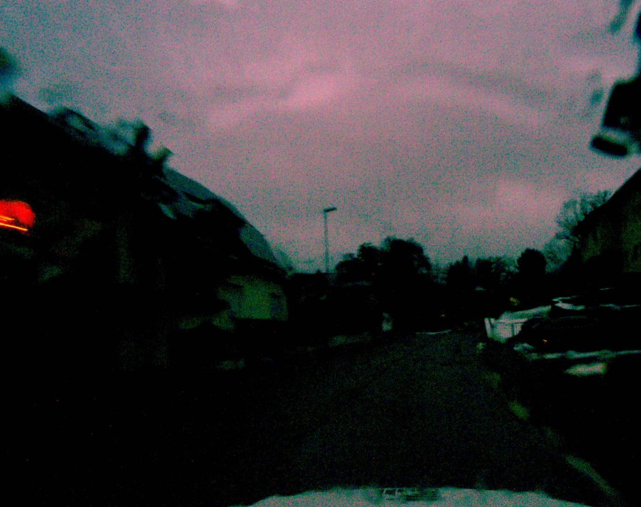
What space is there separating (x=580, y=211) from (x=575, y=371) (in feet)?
14.2

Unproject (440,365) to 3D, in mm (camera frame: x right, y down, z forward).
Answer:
(4023, 3703, 13904)

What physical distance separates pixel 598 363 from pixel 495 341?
532 inches

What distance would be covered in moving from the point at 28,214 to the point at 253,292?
11.3 m

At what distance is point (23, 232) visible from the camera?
40.5 ft

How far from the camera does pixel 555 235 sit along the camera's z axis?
28.6 feet

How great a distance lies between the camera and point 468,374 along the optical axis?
11415 mm

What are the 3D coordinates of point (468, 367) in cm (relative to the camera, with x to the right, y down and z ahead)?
(476, 358, 1320)

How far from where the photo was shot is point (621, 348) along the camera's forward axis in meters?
14.2

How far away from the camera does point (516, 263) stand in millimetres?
49596

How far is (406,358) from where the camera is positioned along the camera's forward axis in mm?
16862

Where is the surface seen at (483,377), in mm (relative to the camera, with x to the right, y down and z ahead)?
(4153, 3109, 10389)

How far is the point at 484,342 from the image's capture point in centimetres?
2334

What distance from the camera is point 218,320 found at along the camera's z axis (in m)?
17.0

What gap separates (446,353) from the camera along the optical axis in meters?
18.4
